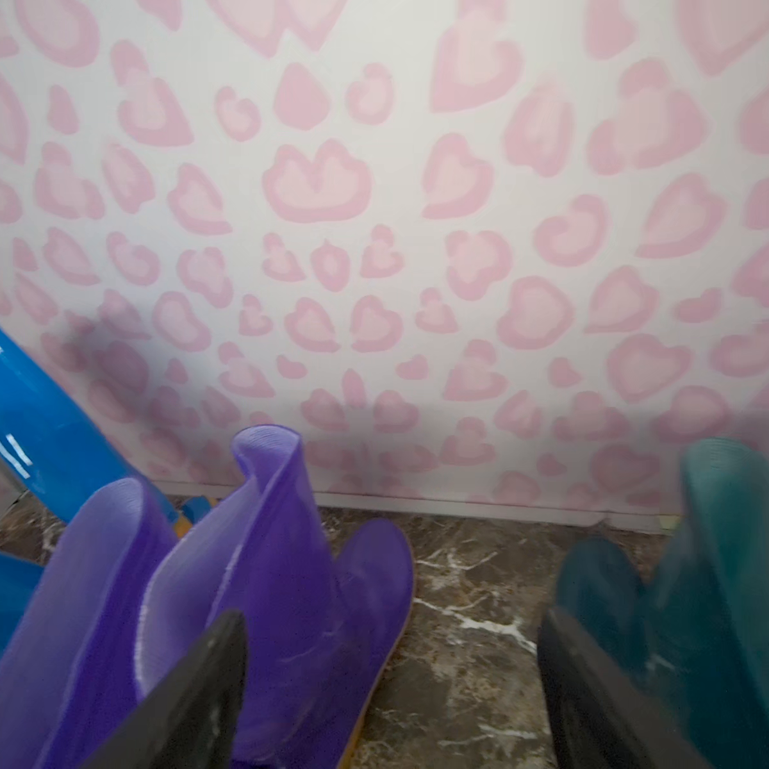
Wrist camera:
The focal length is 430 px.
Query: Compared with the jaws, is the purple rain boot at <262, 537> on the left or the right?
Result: left
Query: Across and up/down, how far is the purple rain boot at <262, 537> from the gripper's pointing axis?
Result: 7.0 centimeters to the left; 8.5 centimeters down
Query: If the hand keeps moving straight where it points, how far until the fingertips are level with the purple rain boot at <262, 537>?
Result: about 11.2 centimeters
